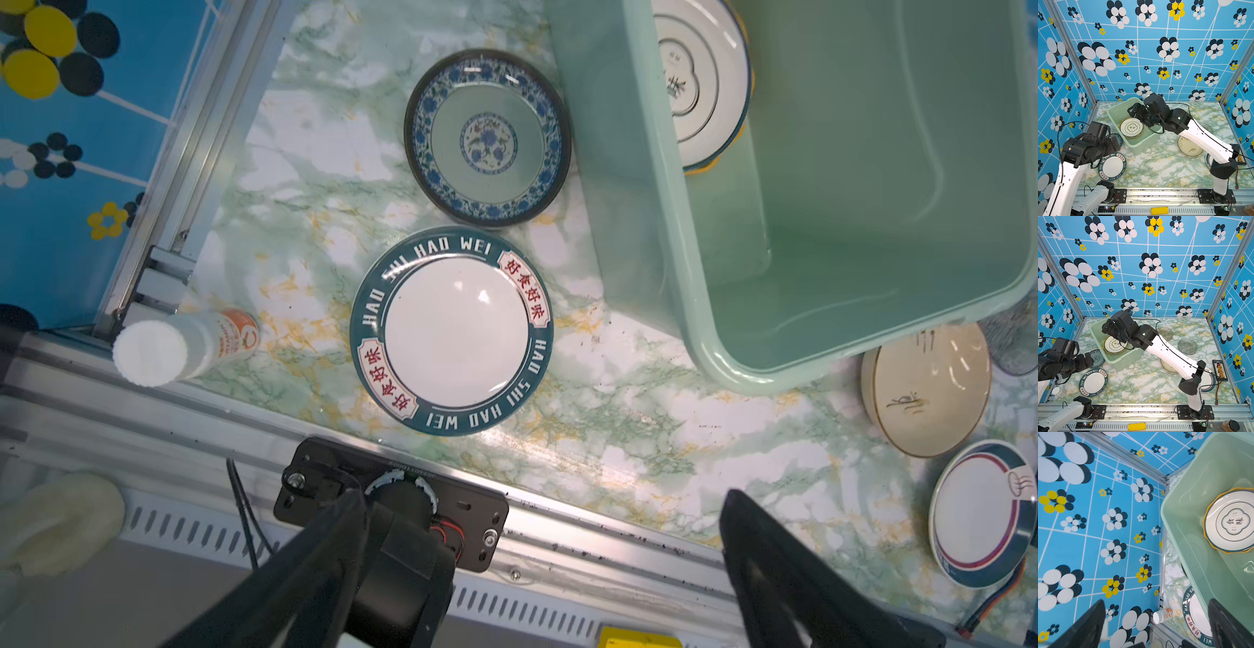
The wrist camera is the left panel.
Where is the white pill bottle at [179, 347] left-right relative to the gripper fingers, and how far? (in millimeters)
235 mm left

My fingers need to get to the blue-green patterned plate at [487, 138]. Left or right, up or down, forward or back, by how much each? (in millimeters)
47 mm left, 65 mm up, 314 mm forward

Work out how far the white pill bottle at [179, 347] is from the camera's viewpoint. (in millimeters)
239 mm

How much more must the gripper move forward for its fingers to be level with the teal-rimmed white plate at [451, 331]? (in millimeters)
241 mm

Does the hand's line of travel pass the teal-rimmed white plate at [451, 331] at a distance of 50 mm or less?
no

